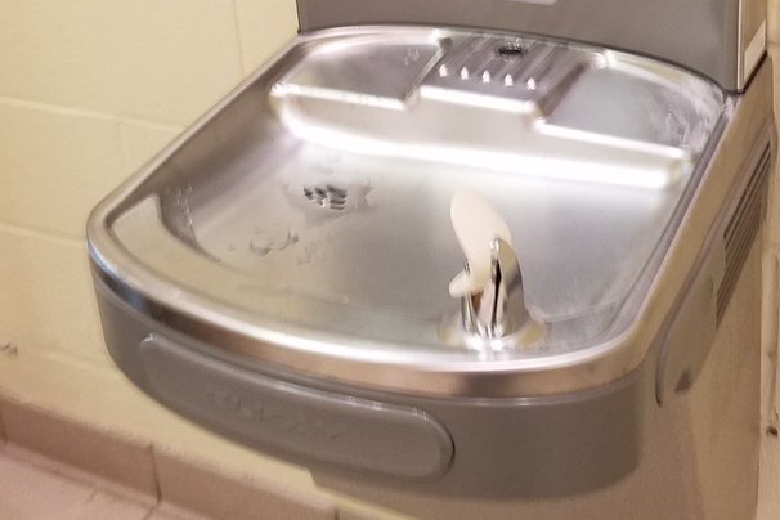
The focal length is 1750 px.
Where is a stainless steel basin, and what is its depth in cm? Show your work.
Pixel: (382, 189)
Edges: (90, 245), (744, 156)
Size in pixels = √((744 − 90)² + (245 − 156)²) = 660 px
Actual size ≈ 53.1 cm
Depth = focal length × actual size / size in pixels = 1750 × 53.1 / 660 = 140.8 cm
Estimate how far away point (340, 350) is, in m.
1.216
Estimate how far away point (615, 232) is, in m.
1.355
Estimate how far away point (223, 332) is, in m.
1.253
